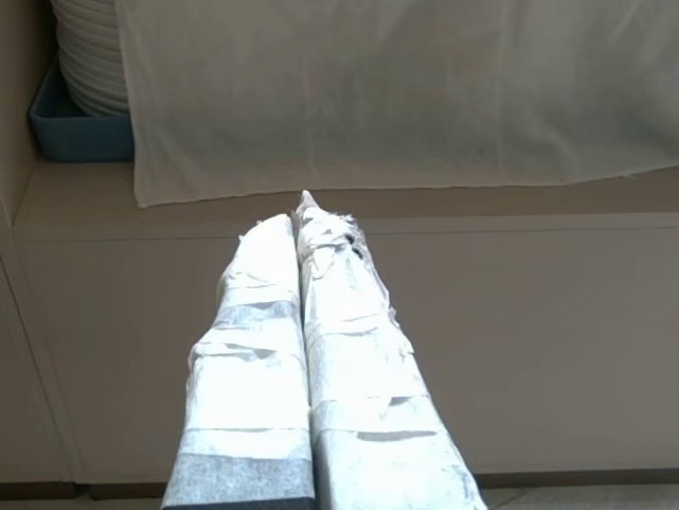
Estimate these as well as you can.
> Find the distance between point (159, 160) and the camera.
around 52.4 cm
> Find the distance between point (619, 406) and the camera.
around 69.1 cm
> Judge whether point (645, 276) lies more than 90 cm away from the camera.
no
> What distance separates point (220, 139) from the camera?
around 52.7 cm
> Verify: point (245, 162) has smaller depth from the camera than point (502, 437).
yes
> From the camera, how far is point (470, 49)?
around 52.3 cm
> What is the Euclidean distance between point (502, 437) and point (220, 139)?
around 41.2 cm
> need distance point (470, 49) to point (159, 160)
around 25.0 cm
